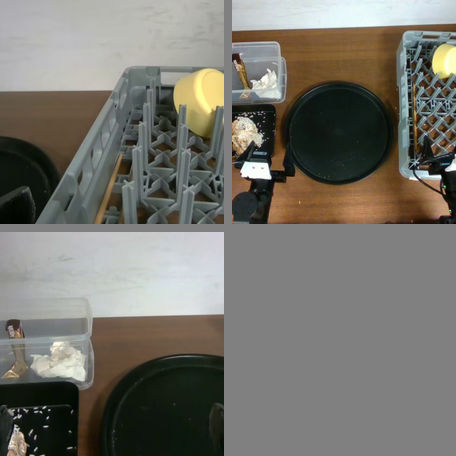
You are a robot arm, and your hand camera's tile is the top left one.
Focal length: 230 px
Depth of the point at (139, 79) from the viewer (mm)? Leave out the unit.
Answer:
491
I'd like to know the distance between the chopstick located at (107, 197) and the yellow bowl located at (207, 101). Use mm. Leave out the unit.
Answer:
200
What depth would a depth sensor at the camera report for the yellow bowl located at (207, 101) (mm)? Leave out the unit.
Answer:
334
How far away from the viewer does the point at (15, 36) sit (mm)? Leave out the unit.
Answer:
623
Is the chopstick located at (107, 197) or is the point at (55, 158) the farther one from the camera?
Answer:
point at (55, 158)
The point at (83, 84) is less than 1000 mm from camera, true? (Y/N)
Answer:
Y
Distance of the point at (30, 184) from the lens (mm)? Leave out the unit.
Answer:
349
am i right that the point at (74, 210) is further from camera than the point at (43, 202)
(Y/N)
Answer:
N
